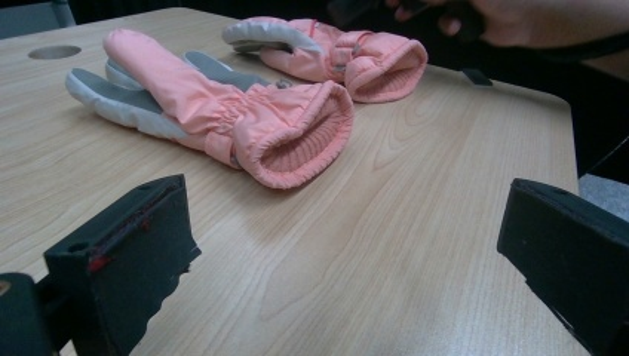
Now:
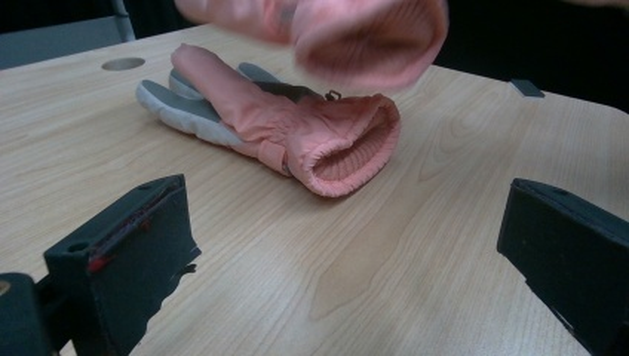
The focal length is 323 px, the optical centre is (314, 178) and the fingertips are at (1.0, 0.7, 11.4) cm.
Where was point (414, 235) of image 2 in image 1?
[369, 224]
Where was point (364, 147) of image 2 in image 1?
[316, 136]
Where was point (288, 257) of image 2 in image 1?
[238, 254]
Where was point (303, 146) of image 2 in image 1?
[250, 136]
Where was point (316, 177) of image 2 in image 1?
[265, 168]
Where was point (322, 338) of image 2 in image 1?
[273, 338]
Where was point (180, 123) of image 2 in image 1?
[118, 116]
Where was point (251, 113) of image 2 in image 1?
[195, 103]
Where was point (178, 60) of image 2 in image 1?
[113, 46]
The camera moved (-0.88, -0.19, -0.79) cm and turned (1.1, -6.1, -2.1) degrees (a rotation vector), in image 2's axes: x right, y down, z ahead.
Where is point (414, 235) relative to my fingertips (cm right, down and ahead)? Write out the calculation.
Match in image 1: (369, 224)
Lens distortion: small
Without the rotation = (369, 224) rotated by (-1.1, 6.1, 2.1) degrees = (403, 234)
Shift in x = 403 − 414 = -11 px
Pixels from centre = 403 − 314 = 89 px
Depth = (focal length × move right − pixels from centre × move ahead) ÷ shift = (323 × (-0.88) − 89 × (-0.79)) ÷ (-11) = (-284.24 − (-70.31)) ÷ (-11) = -213.93 ÷ (-11) = 19.4 cm
Right of the camera = (x − centre x) × depth ÷ focal length = (414 − 314) × 19.4 ÷ 323 = 6.0 cm
Down from the camera = (y − centre y) × depth ÷ focal length = (235 − 178) × 19.4 ÷ 323 = 3.4 cm
From the fingertips = (right, down, depth) − fingertips = (6.0, 3.4, 19.4) − (1.0, 0.7, 11.4) = (5.0, 2.7, 8.0) cm
If I closed now, would that point be between the fingertips? no
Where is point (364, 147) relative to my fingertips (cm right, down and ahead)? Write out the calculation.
Match in image 1: (316, 136)
Lens distortion: small
Without the rotation = (316, 136) rotated by (-1.1, 6.1, 2.1) degrees = (352, 143)
Shift in x = 352 − 364 = -12 px
Pixels from centre = 352 − 314 = 38 px
Depth = (focal length × move right − pixels from centre × move ahead) ÷ shift = (323 × (-0.88) − 38 × (-0.79)) ÷ (-12) = (-284.24 − (-30.02)) ÷ (-12) = -254.22 ÷ (-12) = 21.2 cm
Right of the camera = (x − centre x) × depth ÷ focal length = (364 − 314) × 21.2 ÷ 323 = 3.3 cm
Down from the camera = (y − centre y) × depth ÷ focal length = (147 − 178) × 21.2 ÷ 323 = -2.0 cm
From the fingertips = (right, down, depth) − fingertips = (3.3, -2.0, 21.2) − (1.0, 0.7, 11.4) = (2.3, -2.7, 9.8) cm
If I closed now, would that point be between the fingertips? no
